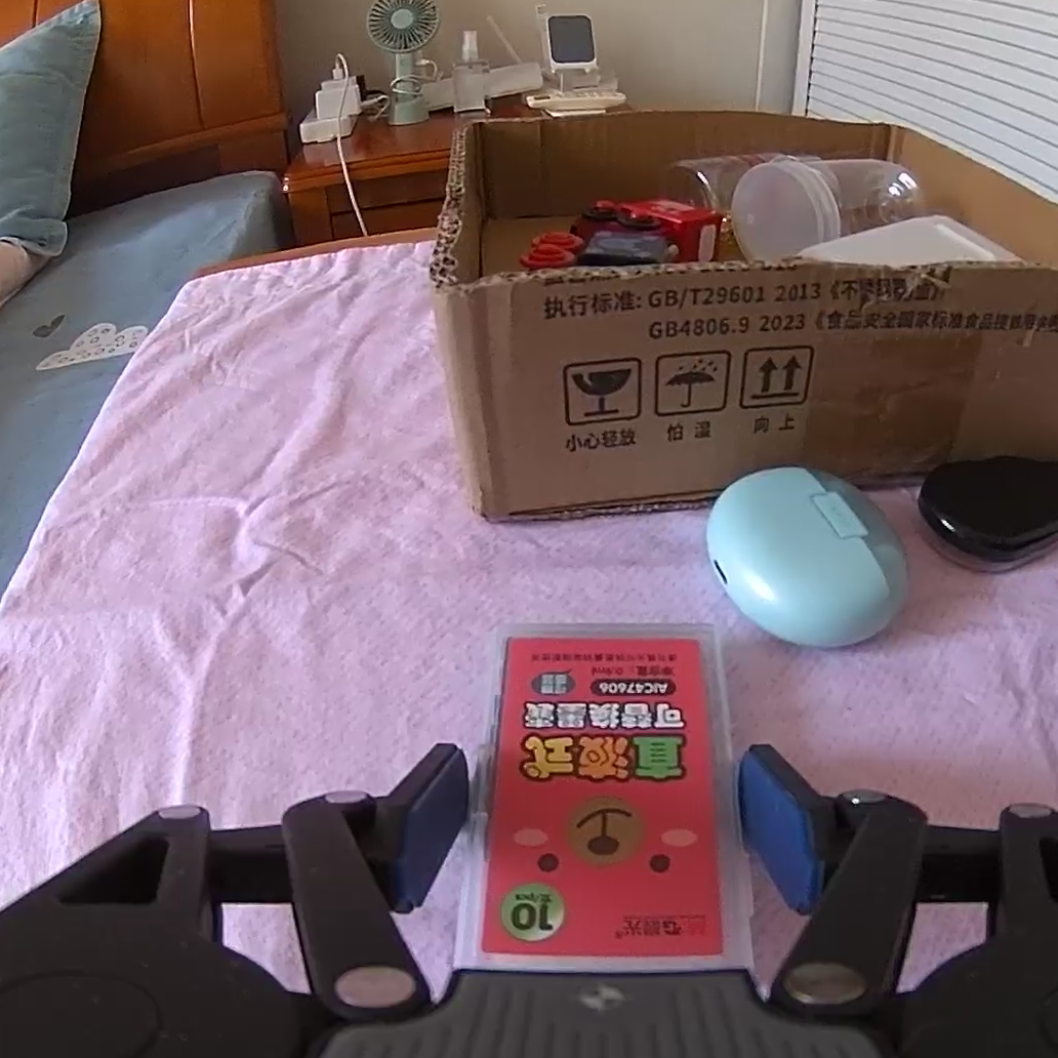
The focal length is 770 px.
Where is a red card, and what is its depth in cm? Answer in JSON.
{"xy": [600, 843], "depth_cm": 13.9}
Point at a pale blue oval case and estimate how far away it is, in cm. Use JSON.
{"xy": [811, 561], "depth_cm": 18.5}
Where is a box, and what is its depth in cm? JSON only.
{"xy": [600, 390], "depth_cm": 19.5}
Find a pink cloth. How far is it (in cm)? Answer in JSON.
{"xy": [258, 598], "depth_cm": 20.3}
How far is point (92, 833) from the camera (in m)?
0.149
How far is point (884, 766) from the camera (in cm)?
16.6
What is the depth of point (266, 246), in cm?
75.2
